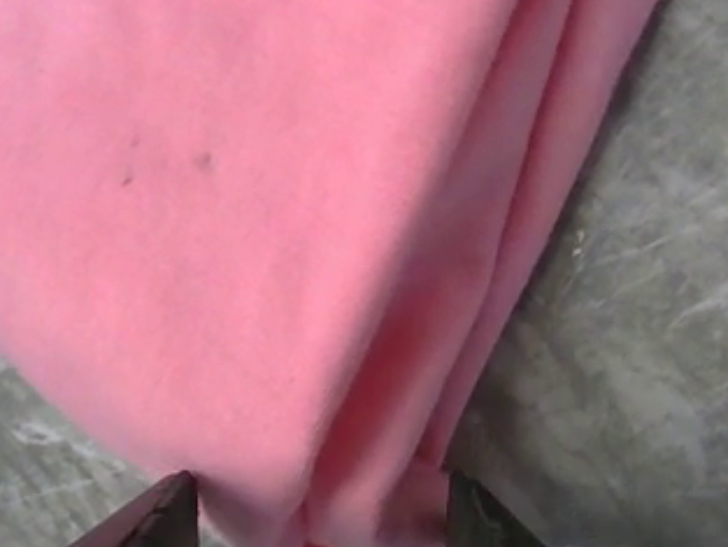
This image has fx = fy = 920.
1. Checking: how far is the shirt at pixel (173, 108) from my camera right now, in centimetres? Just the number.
14.7
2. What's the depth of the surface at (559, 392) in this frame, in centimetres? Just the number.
15.0
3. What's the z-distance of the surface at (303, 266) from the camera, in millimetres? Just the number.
132
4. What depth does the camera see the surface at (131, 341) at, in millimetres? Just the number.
146
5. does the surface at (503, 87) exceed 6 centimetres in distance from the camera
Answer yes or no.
yes
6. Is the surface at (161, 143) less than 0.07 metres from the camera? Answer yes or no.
no
